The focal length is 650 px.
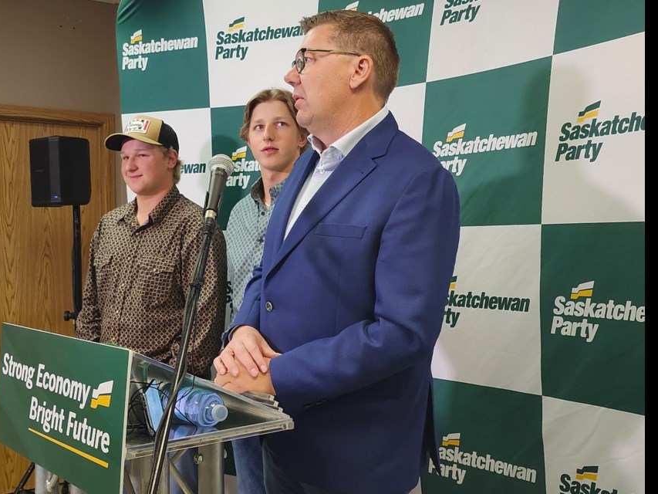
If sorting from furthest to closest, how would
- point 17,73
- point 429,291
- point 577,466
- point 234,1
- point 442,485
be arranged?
point 17,73 > point 234,1 > point 442,485 > point 577,466 > point 429,291

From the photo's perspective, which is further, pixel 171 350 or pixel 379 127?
pixel 171 350

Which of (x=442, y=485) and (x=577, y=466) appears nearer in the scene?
(x=577, y=466)

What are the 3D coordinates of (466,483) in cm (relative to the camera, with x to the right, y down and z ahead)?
(48, 83, 229)

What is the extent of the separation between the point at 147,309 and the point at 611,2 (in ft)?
6.16

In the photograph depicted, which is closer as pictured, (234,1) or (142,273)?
(142,273)

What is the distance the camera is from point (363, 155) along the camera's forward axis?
1.47m

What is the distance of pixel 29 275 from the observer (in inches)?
165

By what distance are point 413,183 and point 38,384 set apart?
87cm

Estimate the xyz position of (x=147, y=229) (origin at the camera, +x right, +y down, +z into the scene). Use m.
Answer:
(-0.73, -0.07, 2.59)

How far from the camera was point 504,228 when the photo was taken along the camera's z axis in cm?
220

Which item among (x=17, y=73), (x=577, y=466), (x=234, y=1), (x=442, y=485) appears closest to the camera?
(x=577, y=466)

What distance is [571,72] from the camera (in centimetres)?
202

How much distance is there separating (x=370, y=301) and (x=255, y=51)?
6.36ft

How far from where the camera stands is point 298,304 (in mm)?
1434

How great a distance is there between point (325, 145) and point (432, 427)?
730 mm

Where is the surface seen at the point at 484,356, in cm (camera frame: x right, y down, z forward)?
(54, 38, 224)

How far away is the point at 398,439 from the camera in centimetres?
139

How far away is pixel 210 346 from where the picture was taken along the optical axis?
8.17ft

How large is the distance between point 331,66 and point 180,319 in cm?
132

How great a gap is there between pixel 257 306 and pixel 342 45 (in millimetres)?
660

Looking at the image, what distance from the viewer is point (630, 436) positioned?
1.88 m

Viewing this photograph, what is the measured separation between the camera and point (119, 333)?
8.20 feet
